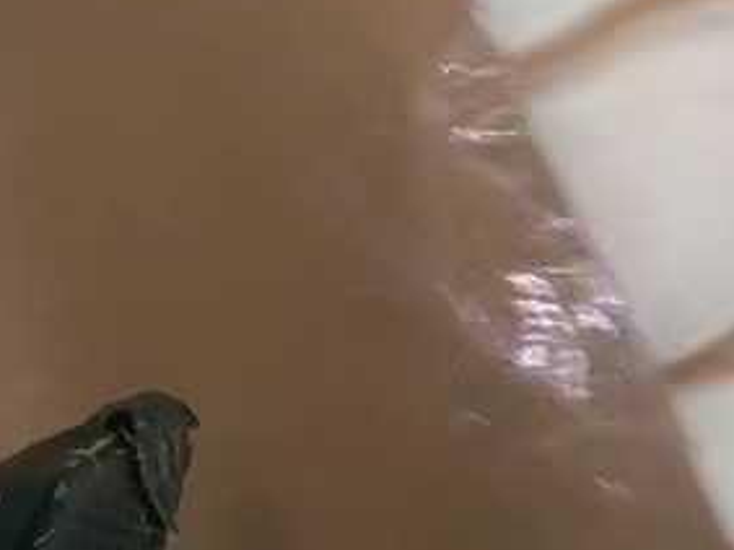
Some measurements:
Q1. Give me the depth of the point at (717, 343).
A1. The distance from the camera to the point at (717, 343) is 7.3in.

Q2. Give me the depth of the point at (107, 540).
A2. The distance from the camera to the point at (107, 540) is 3.3in.

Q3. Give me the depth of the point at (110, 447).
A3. The distance from the camera to the point at (110, 447) is 3.5in.

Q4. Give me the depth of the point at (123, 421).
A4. The distance from the camera to the point at (123, 421) is 3.7in.

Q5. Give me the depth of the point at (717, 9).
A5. The distance from the camera to the point at (717, 9) is 8.4in.

